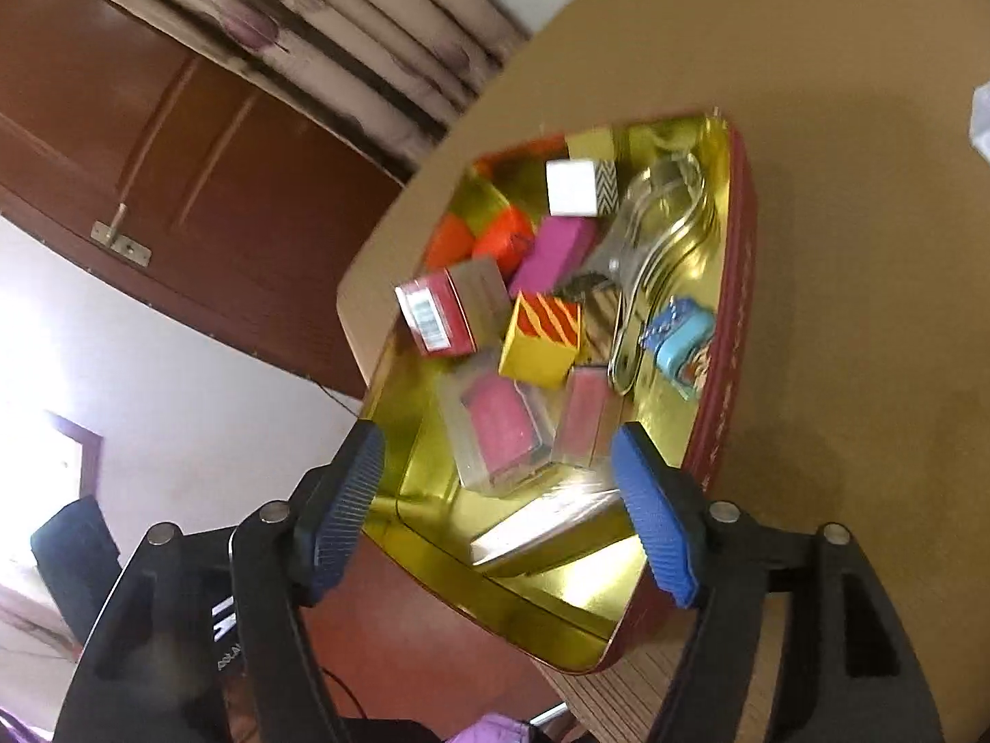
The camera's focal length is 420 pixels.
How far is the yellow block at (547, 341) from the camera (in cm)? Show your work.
Real size ≈ 3.5 cm
Opposite edges: (507, 330), (579, 350)
Apparent size = √((579 − 507)² + (350 − 330)²) = 75 px
Depth = focal length × real size ÷ apparent size = 420 × 3.5 ÷ 75 = 19.6 cm
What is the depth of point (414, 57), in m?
0.622
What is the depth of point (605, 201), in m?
0.221
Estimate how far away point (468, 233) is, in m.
0.286
